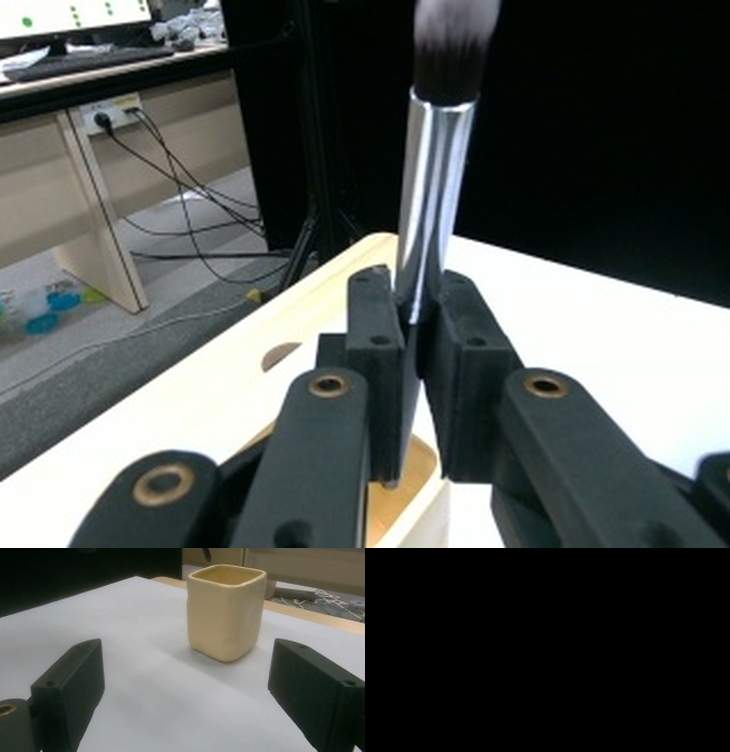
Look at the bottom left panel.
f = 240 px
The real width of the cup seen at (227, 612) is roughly 10.0 centimeters.
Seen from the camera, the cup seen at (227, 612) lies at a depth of 28.5 centimeters.
